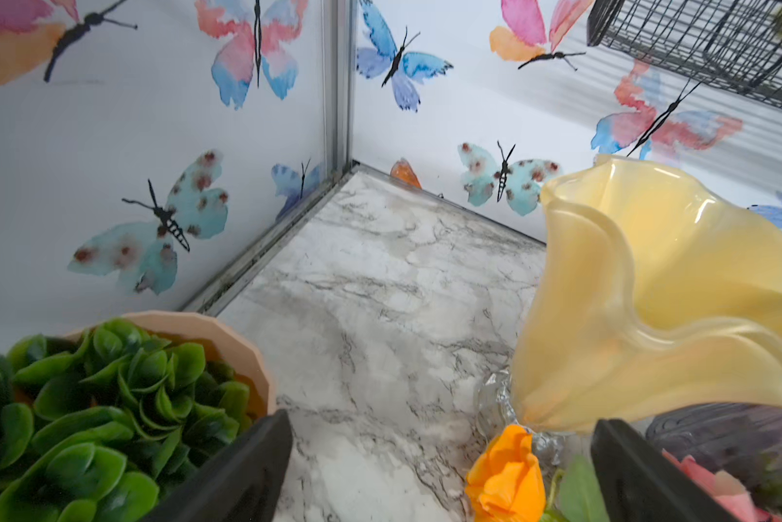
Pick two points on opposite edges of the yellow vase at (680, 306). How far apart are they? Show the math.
True size: about 12.5 cm
Edge pixels: (673, 169), (685, 405)
Size in the image = sqrt((685 - 673)^2 + (405 - 169)^2) = 236 px
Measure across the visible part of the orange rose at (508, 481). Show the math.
True size: about 5.7 cm
Edge pixels: (465, 491), (541, 474)
Size in the image = sqrt((541 - 465)^2 + (491 - 474)^2) = 78 px
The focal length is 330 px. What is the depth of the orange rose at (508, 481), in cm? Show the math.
Depth = focal length * true size / size in the image = 330 * 5.7 / 78 = 24.1 cm
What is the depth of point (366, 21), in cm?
42.6
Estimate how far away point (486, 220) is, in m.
0.51
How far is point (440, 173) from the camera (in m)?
0.52
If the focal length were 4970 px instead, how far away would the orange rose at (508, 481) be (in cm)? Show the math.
Depth = focal length * true size / size in the image = 4970 * 5.7 / 78 = 363.2 cm
